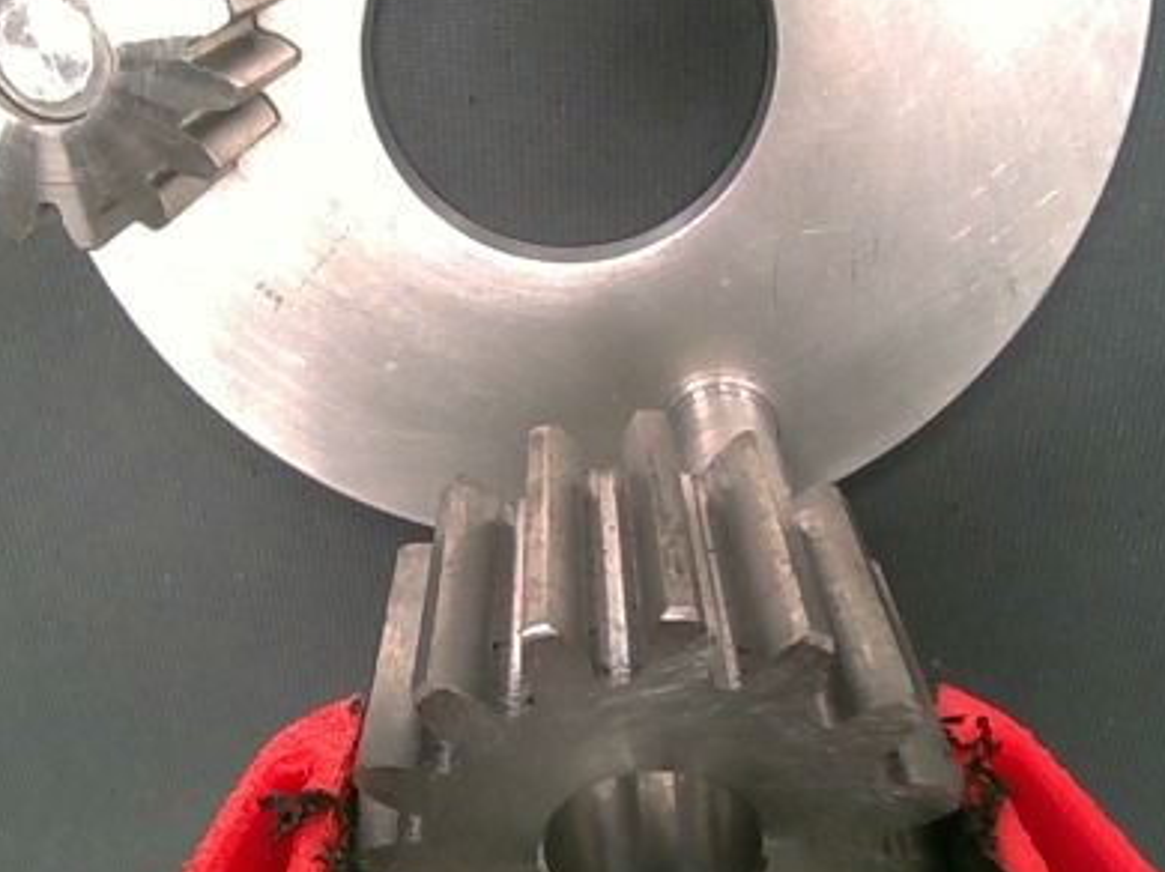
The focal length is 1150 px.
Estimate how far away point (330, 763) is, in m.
0.081
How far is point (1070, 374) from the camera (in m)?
0.159
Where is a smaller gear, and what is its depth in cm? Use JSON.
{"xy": [70, 34], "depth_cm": 11.5}
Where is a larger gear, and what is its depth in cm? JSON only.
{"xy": [658, 757], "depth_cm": 7.5}
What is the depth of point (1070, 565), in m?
0.173
